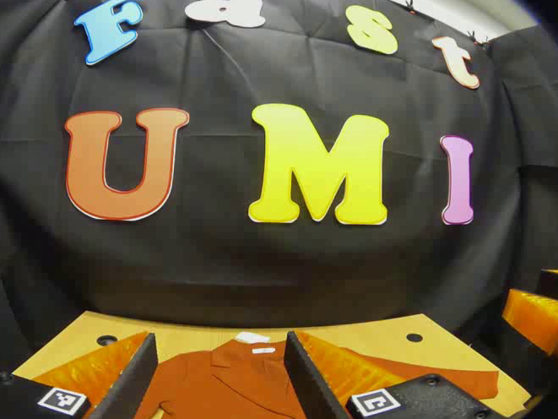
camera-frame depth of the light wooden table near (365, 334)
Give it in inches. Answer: Estimated at 26.6 in.
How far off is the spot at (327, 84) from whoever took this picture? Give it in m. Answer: Maybe 0.616 m.
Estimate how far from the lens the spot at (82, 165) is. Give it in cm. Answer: Estimated at 51.5 cm.
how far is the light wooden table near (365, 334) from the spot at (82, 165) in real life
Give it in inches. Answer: 36.0 in
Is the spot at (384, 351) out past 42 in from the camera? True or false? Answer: false
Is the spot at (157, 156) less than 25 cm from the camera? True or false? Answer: false
